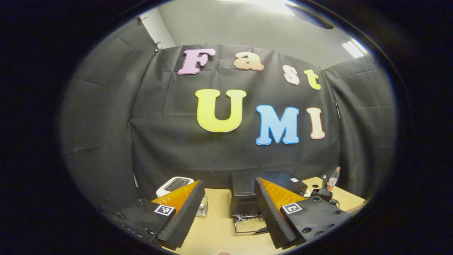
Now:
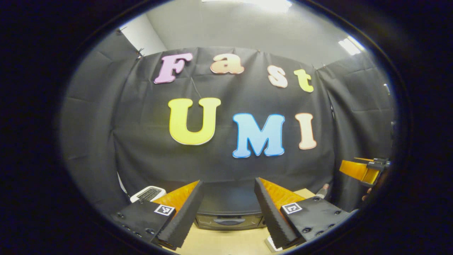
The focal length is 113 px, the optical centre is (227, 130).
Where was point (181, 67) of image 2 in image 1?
[205, 61]
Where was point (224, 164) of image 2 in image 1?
[248, 151]
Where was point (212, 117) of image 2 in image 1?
[239, 107]
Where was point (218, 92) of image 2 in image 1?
[242, 85]
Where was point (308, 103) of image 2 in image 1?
[317, 99]
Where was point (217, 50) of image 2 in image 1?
[237, 48]
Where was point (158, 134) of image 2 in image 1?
[183, 122]
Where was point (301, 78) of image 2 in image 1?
[310, 77]
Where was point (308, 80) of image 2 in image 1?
[316, 79]
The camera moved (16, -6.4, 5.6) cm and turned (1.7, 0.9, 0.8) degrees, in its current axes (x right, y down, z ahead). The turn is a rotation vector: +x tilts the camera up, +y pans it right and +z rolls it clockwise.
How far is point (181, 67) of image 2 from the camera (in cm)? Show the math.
Same point in image 1: (205, 61)
Lens distortion: too large to triangulate
Estimated depth ≈ 74.3 cm
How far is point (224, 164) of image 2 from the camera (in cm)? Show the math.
Same point in image 1: (248, 151)
Lens distortion: too large to triangulate
Estimated depth ≈ 70.2 cm
